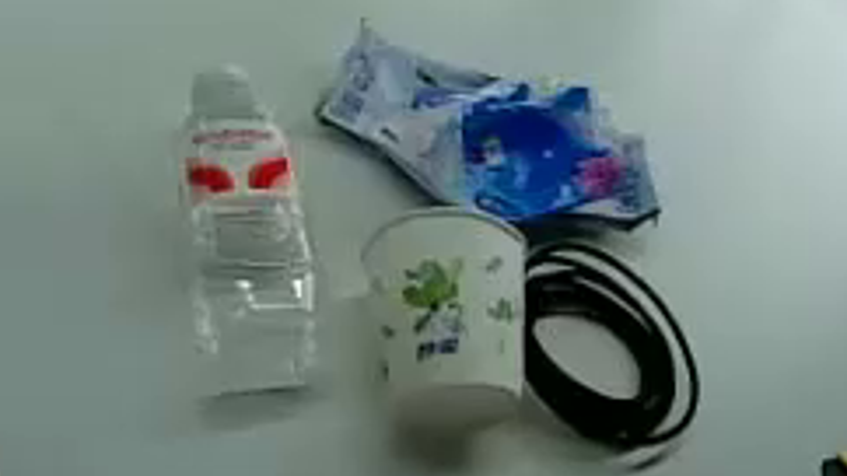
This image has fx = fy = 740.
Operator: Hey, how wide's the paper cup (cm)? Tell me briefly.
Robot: 6.0cm, roughly.
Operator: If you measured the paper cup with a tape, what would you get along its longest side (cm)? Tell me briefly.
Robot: It measures roughly 9.3cm.
